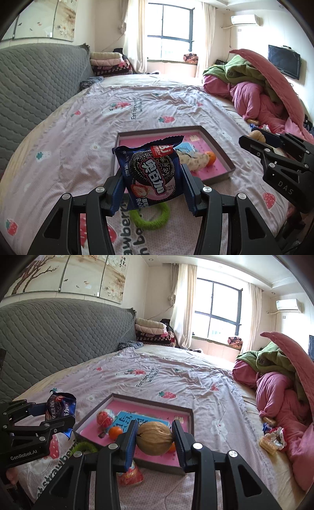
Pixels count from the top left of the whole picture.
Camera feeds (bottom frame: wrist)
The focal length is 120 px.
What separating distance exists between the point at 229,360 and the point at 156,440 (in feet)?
10.352

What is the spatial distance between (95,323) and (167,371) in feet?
2.777

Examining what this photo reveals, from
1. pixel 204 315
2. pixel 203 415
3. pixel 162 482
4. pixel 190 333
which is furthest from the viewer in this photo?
pixel 204 315

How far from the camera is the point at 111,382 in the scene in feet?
1.843

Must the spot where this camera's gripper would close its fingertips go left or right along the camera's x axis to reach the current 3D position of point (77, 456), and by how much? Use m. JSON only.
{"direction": "left", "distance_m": 0.054}

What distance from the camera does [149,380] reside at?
0.623m

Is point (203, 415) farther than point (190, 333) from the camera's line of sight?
No

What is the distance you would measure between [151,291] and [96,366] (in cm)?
268.4

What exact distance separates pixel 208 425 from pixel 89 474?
0.381 metres

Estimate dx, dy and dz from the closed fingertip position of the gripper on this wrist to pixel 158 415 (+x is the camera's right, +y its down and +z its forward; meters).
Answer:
(0.008, 0.042, 0.265)

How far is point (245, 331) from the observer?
2.097 meters

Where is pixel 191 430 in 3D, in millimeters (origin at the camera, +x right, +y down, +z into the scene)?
(101, 110, 323)

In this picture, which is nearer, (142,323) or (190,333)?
(142,323)

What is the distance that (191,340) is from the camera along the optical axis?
8.252 ft

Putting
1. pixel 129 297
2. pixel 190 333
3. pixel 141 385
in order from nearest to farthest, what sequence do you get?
pixel 141 385
pixel 129 297
pixel 190 333

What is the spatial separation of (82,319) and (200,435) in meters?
1.138

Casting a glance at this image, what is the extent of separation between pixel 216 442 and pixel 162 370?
1.805 ft

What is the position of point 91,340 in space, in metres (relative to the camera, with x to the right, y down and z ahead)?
(-0.585, -0.473, 0.913)

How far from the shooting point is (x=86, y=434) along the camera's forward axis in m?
0.284

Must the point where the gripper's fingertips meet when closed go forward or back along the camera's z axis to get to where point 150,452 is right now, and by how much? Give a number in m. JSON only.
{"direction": "back", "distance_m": 0.034}

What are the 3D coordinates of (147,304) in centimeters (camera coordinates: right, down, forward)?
(-18.9, -211.6, 231.5)

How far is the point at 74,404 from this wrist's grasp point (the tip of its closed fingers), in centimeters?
12.3

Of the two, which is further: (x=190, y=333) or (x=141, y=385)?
(x=190, y=333)

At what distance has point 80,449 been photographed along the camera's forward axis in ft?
0.742

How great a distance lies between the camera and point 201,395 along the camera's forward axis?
1.751 feet

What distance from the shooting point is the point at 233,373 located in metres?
0.811

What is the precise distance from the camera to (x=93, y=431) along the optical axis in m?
0.299
